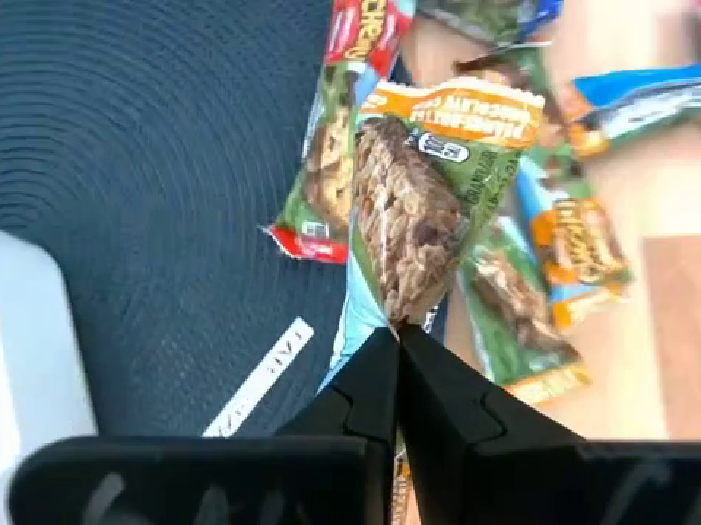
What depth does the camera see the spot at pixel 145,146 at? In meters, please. 0.219 m
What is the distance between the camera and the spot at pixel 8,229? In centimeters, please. 21.8 cm
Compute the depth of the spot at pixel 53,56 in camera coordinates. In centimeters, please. 22.9 cm
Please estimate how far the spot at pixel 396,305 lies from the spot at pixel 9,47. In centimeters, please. 24.7 cm
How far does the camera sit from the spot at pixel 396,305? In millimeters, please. 100 mm
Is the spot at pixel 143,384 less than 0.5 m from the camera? Yes
